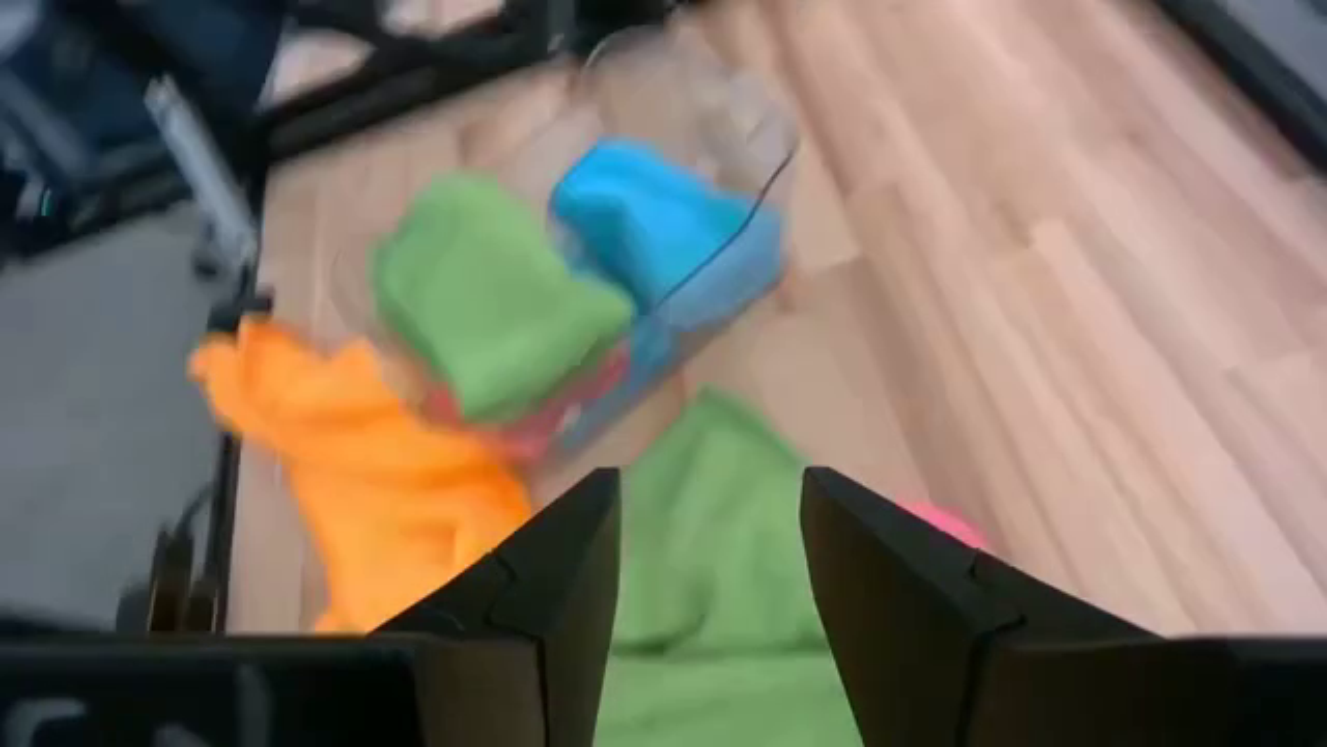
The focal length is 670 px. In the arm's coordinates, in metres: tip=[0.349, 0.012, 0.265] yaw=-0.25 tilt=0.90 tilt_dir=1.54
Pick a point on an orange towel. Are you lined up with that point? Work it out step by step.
Orange towel: at (411, 499)
Spot straight below the gripper: (821, 671)
Gap right in the image ≈ -0.241 m
Gap up in the image ≈ 0.105 m
Image right, in the arm's axes = (cos(yaw), sin(yaw)) = (cos(-0.25), sin(-0.25)) = (0.969, -0.247)
Image up, in the arm's axes = (-sin(yaw), cos(yaw)) = (0.247, 0.969)
Move = gap right × image right + gap up × image up = -0.241 × (0.969, -0.247) + 0.105 × (0.247, 0.969) = (-0.208, 0.161) m
Target = tip + move = (0.349, 0.012) + (-0.208, 0.161) = (0.141, 0.173) m
Length of the move = √((-0.208)² + 0.161²) = 0.263 m
Lined up (within 0.02 m)? 0.263 ≥ 0.02, so no
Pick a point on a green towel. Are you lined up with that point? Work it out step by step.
Green towel: at (486, 303)
Spot straight below the gripper: (821, 671)
Gap right in the image ≈ -0.153 m
Gap up in the image ≈ 0.179 m
Image right, in the arm's axes = (cos(yaw), sin(yaw)) = (cos(-0.25), sin(-0.25)) = (0.969, -0.247)
Image up, in the arm's axes = (-sin(yaw), cos(yaw)) = (0.247, 0.969)
Move = gap right × image right + gap up × image up = -0.153 × (0.969, -0.247) + 0.179 × (0.247, 0.969) = (-0.104, 0.211) m
Target = tip + move = (0.349, 0.012) + (-0.104, 0.211) = (0.245, 0.223) m
Length of the move = √((-0.104)² + 0.211²) = 0.235 m
Lined up (within 0.02 m)? 0.235 ≥ 0.02, so no
